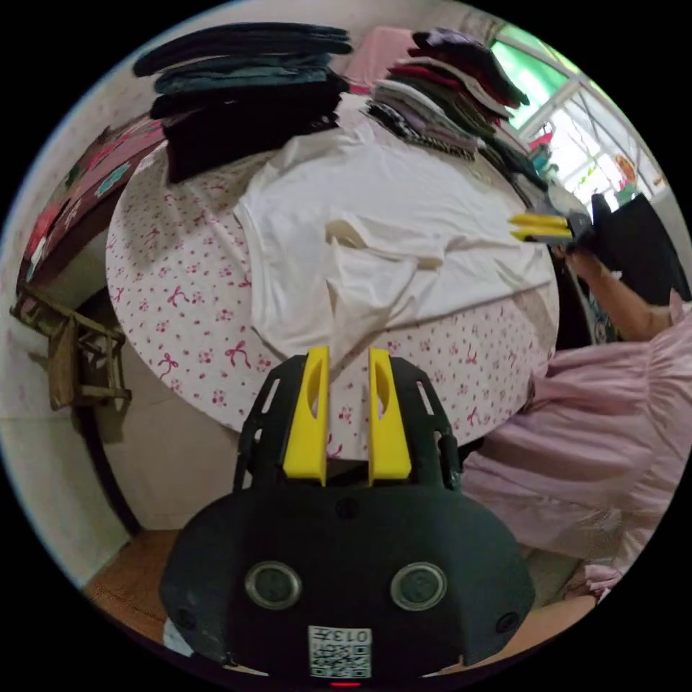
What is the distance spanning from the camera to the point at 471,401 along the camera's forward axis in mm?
312

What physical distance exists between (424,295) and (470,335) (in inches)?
4.64

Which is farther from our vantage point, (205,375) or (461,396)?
(461,396)

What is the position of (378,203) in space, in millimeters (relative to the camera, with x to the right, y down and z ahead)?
(63, -298, 346)

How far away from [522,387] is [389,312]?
368mm

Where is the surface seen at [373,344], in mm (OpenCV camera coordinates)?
(37, -10, 286)

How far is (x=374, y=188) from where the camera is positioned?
1.165 ft

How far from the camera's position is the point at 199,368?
0.227m

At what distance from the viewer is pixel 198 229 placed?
253mm

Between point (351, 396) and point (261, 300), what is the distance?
0.180m

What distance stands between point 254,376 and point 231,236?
0.229m

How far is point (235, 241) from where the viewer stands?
265 millimetres

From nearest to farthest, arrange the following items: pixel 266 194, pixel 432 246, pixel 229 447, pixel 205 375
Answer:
pixel 205 375
pixel 266 194
pixel 432 246
pixel 229 447

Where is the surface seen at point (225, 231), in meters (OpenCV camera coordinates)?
(-0.202, -0.197, 0.263)

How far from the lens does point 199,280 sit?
244 mm

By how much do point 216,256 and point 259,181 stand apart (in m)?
0.191

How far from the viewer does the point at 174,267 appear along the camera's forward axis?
0.235m

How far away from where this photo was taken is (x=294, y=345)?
0.851ft

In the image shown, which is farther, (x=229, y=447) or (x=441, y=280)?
(x=229, y=447)

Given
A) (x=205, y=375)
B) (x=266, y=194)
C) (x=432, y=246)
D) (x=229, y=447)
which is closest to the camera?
(x=205, y=375)

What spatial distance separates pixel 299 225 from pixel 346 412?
0.980ft

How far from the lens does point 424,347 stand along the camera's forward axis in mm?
305
